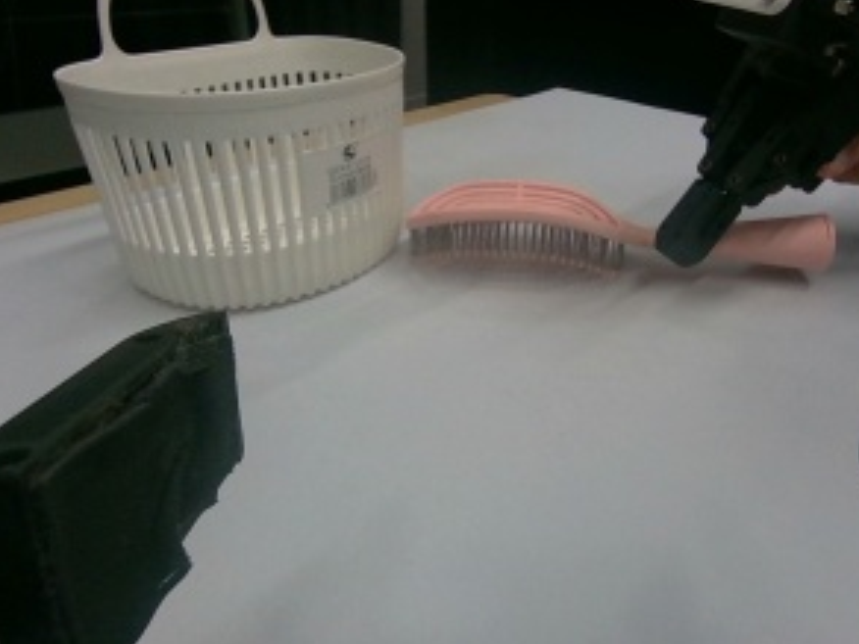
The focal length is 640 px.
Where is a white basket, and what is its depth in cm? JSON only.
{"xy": [239, 169], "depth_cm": 26.3}
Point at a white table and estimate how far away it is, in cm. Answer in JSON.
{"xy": [530, 477], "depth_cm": 21.7}
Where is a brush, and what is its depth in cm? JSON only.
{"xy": [560, 227], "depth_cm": 34.1}
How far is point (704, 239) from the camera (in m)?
0.315
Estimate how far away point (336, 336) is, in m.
0.287
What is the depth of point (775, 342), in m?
0.294
